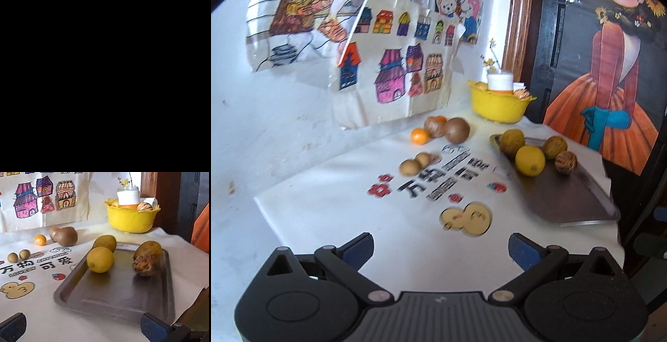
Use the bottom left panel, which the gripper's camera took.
For this image, determine the depth of the metal tray at (119, 295). I need it in mm.
The scene depth at the metal tray at (119, 295) is 324 millimetres.

Depth reading at the surface at (34, 231), in mm?
Measured from the camera, the surface at (34, 231) is 556 millimetres away.

Quick one: depth of the yellow lemon at (100, 259), in mm?
The scene depth at the yellow lemon at (100, 259) is 365 millimetres.

Check whether the distance from the camera to the yellow bowl at (132, 218) exceeds 400 millimetres. Answer yes or no.
yes

What's the range from the camera to the surface at (189, 337), in mm?
The surface at (189, 337) has a depth from the camera of 78 millimetres.

For this image, determine the depth of the striped brown fruit at (144, 264). I need it in mm.
The striped brown fruit at (144, 264) is at a depth of 367 millimetres.

What's the camera depth reading for the surface at (2, 204), in mm?
The picture puts the surface at (2, 204) at a depth of 454 millimetres.

I'd like to know the distance between the yellow bowl at (132, 218) and the yellow lemon at (100, 259). I need it in mm.
The actual distance between the yellow bowl at (132, 218) and the yellow lemon at (100, 259) is close to 278 millimetres.

